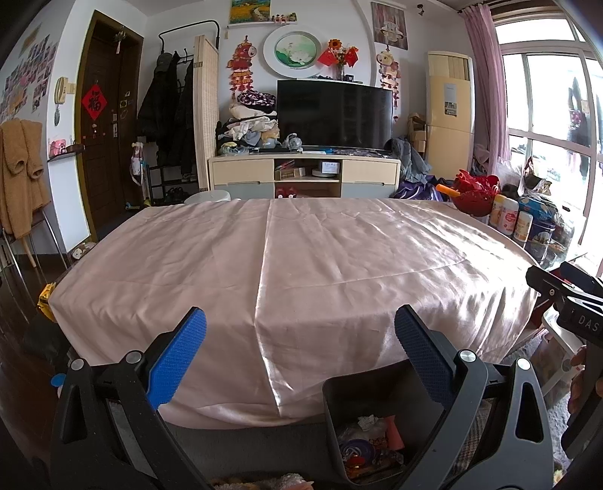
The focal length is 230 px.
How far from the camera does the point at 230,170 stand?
1589 millimetres

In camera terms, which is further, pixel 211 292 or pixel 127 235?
pixel 127 235

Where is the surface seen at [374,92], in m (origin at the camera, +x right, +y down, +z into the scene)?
(0.676, -1.407, 1.772)

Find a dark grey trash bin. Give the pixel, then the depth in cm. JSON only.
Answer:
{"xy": [362, 400], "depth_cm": 39.2}

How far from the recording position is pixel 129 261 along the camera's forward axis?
34.3 centimetres

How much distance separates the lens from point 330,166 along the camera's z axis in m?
1.673

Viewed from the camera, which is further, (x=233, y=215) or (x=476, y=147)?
(x=476, y=147)

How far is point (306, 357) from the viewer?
272mm

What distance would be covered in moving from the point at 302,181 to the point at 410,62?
182.2cm

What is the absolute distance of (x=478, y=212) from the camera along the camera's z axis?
59.3 centimetres

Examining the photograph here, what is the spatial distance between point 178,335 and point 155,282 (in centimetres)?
27.4

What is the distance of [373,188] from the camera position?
5.629 feet

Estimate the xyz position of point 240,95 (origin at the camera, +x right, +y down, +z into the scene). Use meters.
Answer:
(-0.537, -1.279, 1.677)

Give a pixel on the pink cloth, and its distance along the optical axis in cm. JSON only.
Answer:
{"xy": [286, 256], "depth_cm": 37.4}

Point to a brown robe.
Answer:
(19, 181)

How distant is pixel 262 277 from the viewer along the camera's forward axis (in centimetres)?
31.7

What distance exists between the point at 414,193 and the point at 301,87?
4.313 feet

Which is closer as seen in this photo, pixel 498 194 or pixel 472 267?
pixel 472 267

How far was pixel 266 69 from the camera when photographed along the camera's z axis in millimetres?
1691

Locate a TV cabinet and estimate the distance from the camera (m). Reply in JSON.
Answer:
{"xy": [305, 173], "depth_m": 1.804}

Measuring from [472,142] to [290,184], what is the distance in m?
1.719
